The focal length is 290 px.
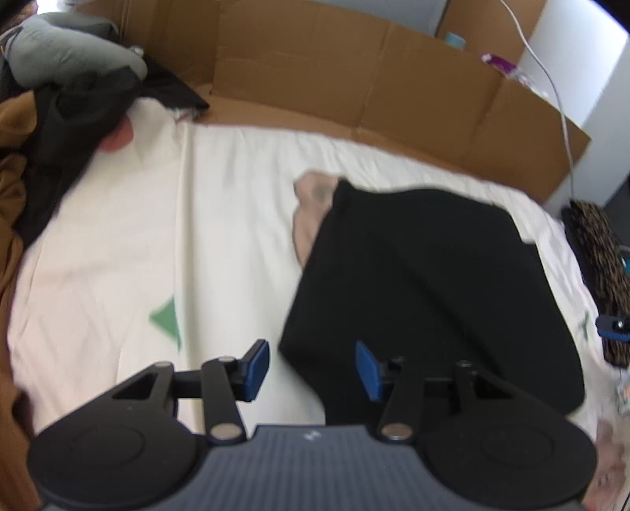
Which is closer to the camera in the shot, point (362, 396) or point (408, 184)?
point (362, 396)

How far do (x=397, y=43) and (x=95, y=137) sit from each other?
0.46 metres

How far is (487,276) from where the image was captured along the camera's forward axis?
0.26 meters

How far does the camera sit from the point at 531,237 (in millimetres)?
398

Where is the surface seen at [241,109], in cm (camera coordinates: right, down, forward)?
(-12.9, -30.5, 44.9)

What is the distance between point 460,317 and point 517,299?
95 millimetres

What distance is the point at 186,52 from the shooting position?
38.5cm

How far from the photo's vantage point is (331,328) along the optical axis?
0.22 m

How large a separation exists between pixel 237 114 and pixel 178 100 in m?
0.12

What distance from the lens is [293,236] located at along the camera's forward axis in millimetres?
275

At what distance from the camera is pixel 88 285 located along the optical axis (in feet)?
0.64

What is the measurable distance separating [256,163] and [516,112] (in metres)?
0.47

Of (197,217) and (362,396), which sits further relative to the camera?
(197,217)

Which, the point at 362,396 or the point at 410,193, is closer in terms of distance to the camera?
the point at 362,396

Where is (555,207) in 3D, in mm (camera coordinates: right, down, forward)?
(554, -160, 472)

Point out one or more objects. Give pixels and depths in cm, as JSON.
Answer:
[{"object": "white sheet", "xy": [221, 219], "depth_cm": 26.6}, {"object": "cardboard wall", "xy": [354, 82], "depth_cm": 41.6}, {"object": "folded black garment", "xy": [425, 283], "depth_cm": 24.4}, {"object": "pinkish cloth", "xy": [312, 208], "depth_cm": 30.2}]

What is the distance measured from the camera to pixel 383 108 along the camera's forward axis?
44.2 centimetres

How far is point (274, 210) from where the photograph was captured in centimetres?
28.8
